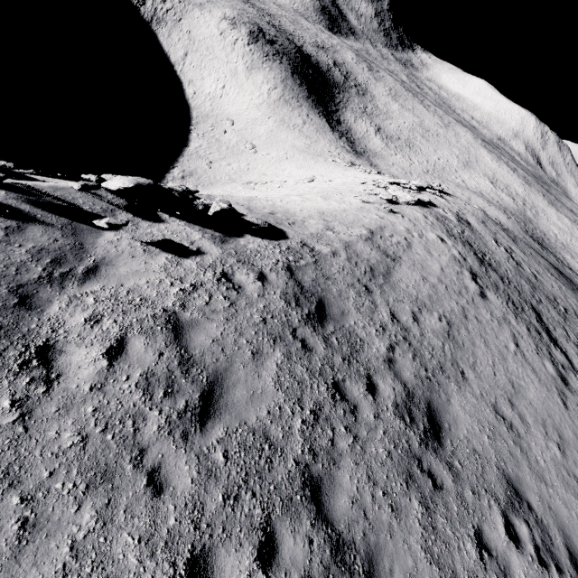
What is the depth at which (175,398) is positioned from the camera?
17.1ft

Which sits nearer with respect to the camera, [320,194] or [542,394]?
[542,394]

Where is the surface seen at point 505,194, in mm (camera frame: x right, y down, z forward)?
(58752, -25635, 78500)

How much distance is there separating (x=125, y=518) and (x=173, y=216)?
26.8ft

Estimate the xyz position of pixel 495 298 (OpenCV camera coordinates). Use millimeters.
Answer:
(10588, 487, 14828)

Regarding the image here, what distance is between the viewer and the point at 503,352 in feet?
37.9

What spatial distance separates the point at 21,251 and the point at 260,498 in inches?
275

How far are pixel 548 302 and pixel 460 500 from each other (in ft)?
57.6

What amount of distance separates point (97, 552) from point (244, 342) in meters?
3.88

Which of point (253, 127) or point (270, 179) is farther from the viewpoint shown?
point (253, 127)

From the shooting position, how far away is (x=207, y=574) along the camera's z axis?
3951 millimetres

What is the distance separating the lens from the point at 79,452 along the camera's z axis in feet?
13.7

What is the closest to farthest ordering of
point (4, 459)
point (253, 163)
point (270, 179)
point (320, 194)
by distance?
point (4, 459)
point (320, 194)
point (270, 179)
point (253, 163)

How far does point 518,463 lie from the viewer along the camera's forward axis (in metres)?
7.92

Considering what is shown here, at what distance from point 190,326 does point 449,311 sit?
10.3 metres

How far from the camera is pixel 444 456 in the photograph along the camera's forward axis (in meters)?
6.99

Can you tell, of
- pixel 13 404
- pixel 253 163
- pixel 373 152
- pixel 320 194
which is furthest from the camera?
pixel 373 152

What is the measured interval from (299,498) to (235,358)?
2803 millimetres

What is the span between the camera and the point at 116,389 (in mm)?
4895

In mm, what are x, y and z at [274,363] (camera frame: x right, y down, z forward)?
(-340, 1698, 6586)

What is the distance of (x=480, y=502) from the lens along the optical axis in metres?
6.60

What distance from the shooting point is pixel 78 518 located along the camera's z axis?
377 centimetres

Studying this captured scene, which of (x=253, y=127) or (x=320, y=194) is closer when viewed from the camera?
(x=320, y=194)
